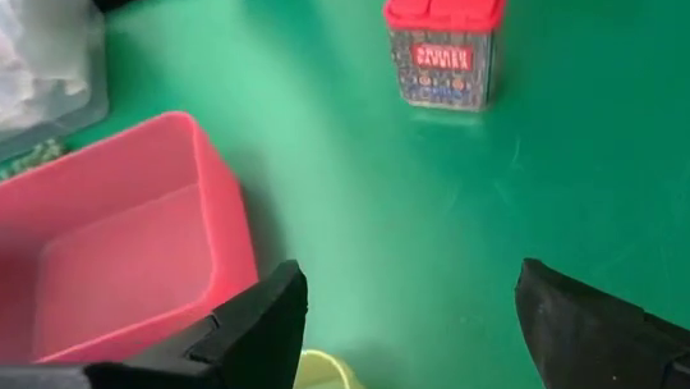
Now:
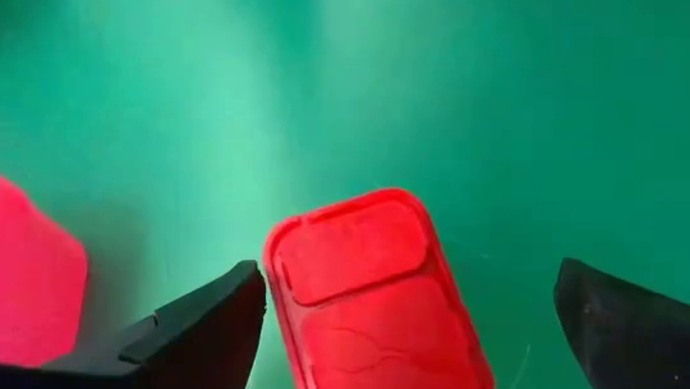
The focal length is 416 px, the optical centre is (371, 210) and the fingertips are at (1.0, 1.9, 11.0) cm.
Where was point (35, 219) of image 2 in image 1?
[215, 156]
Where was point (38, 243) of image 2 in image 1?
[221, 183]
